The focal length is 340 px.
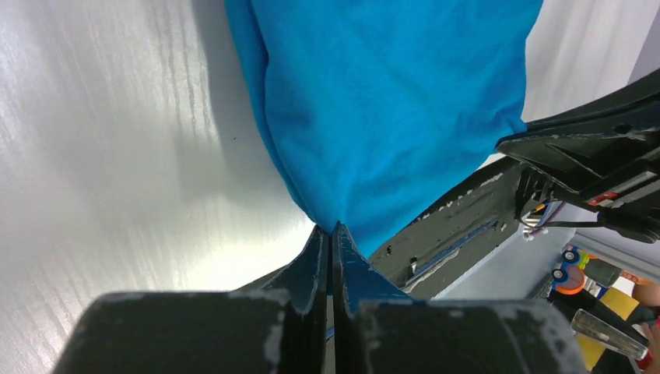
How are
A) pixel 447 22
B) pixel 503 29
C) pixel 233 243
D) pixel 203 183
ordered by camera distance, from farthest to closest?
pixel 503 29 > pixel 447 22 > pixel 233 243 > pixel 203 183

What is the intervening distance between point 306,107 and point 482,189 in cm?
25.2

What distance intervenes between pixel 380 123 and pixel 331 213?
0.07 meters

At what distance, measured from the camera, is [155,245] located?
142 mm

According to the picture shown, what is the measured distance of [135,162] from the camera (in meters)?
0.12

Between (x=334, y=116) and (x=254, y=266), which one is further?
(x=254, y=266)

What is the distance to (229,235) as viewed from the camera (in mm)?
164

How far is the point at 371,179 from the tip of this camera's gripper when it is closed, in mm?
49

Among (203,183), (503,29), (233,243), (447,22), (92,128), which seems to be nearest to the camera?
(92,128)

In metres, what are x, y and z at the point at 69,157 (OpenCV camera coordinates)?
(-0.089, -0.011, 0.111)

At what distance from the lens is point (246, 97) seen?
14.3 centimetres

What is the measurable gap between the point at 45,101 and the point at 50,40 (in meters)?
0.02

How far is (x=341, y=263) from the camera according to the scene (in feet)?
0.31

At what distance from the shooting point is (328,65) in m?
0.15

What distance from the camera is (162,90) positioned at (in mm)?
121

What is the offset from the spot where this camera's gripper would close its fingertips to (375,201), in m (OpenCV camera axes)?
(0.024, -0.011, 0.039)

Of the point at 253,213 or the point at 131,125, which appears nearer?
the point at 131,125

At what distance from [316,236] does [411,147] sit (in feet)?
0.35

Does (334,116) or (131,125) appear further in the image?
(334,116)

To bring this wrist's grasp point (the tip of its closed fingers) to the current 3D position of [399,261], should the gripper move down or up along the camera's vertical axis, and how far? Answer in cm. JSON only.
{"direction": "down", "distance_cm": 4.2}

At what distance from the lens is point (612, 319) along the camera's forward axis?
802mm

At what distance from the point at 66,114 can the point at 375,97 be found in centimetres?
12.9

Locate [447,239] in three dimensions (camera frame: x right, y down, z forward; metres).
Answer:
(0.109, 0.050, 0.328)

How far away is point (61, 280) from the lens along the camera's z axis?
0.407 feet

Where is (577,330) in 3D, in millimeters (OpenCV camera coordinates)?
(607, 356, 837)

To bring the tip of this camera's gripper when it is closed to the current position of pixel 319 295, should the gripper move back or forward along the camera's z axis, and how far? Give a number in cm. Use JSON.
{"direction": "back", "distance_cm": 7.5}

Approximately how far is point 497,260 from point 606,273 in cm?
55.1
